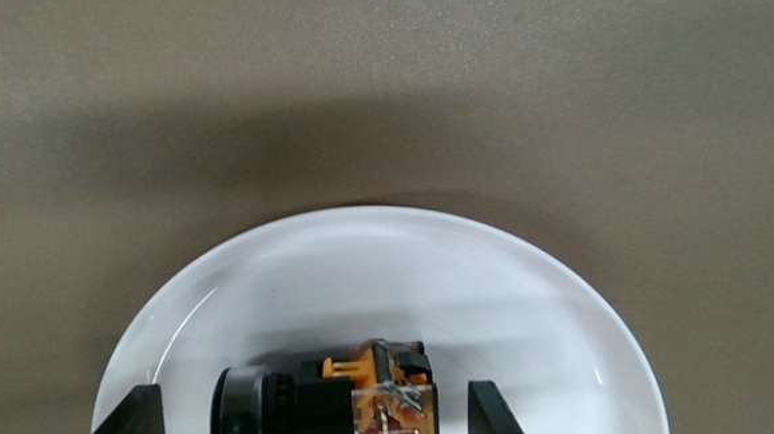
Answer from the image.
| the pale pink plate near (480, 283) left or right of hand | Right. |
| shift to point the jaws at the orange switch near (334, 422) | 0.007 m right, then 0.002 m down. |
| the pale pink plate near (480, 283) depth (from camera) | 0.162 m. |
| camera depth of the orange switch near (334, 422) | 0.149 m. |
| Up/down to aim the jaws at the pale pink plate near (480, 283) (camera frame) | Up. |
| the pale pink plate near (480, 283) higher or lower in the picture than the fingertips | Higher. |
